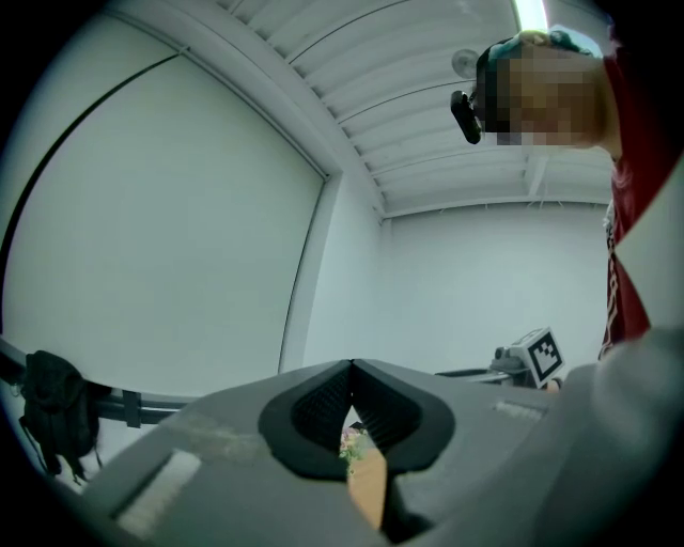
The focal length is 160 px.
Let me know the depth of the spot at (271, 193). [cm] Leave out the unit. 100.8
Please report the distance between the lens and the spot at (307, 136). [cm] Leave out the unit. 109.3
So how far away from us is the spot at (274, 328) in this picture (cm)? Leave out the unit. 99.0
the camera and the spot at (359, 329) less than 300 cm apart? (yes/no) yes
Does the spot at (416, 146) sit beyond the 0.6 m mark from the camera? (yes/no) yes
